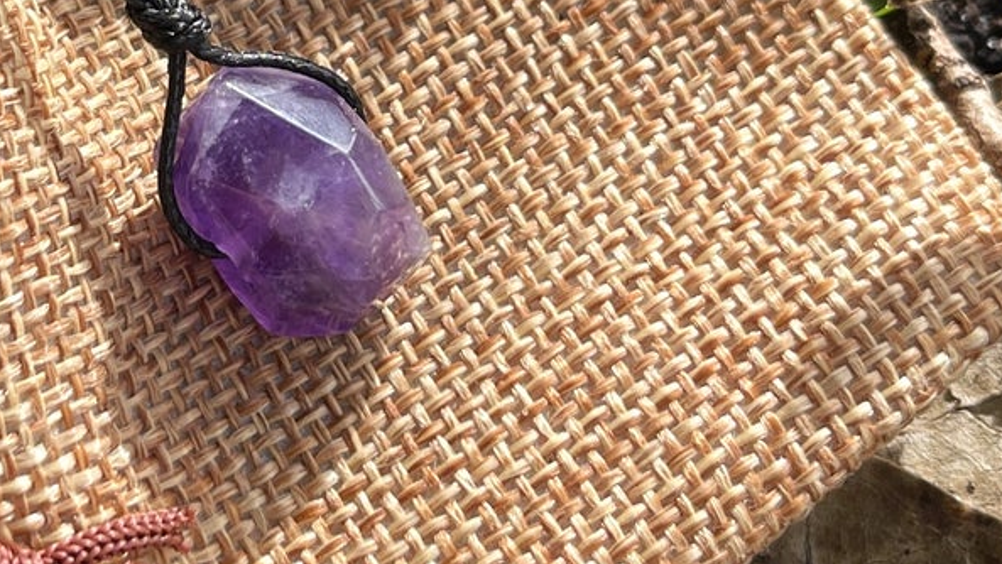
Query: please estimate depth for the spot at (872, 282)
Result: 22.3 centimeters
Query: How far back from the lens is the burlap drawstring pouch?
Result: 21.6 centimeters
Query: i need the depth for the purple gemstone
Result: 20.9 centimeters
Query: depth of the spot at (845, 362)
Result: 22.2 centimeters
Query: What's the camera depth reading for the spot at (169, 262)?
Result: 21.9 centimeters
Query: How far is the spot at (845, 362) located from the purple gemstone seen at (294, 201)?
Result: 4.3 centimeters
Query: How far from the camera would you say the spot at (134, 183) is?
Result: 22.0 centimeters
